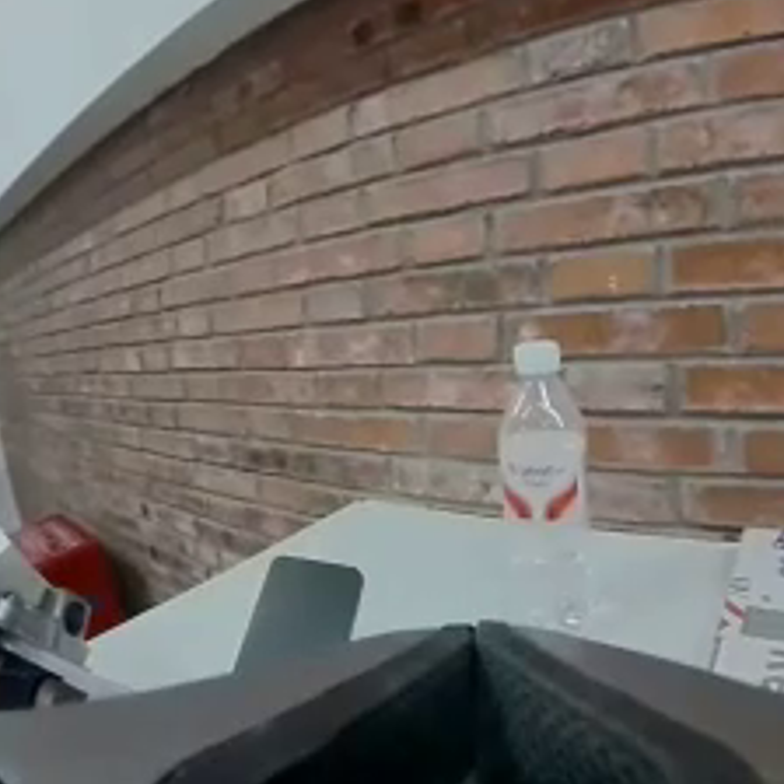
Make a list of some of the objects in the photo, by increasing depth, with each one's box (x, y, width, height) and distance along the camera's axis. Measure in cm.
dark gray smartphone: [234, 556, 130, 120], 22.4 cm
clear plastic water bottle: [500, 340, 92, 290], 35.4 cm

